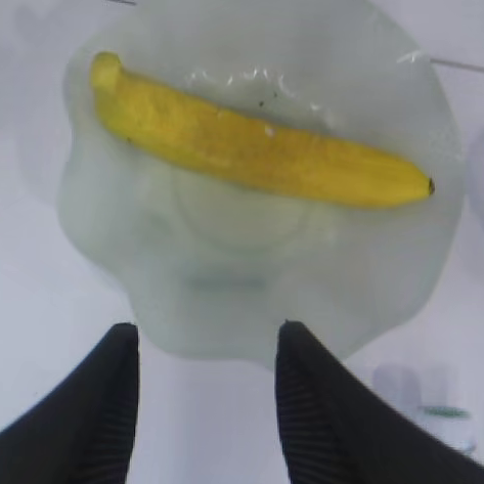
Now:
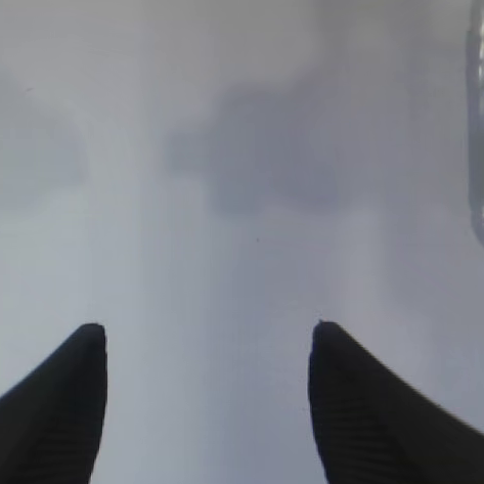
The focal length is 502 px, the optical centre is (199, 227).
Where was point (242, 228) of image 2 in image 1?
out of view
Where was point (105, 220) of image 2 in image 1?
out of view
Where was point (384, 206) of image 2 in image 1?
out of view
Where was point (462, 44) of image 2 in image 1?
out of view
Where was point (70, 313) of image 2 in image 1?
out of view
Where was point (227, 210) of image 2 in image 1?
out of view
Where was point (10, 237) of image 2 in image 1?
out of view
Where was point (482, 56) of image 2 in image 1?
out of view
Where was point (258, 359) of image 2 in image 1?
out of view
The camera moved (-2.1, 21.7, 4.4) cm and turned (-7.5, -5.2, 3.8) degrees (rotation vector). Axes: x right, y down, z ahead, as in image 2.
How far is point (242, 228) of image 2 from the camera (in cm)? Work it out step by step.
Match in image 1: out of view, so can't triangulate
Depth ≈ 25.7 cm
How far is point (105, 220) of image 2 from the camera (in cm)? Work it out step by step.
Match in image 1: out of view, so can't triangulate
Depth ≈ 24.7 cm
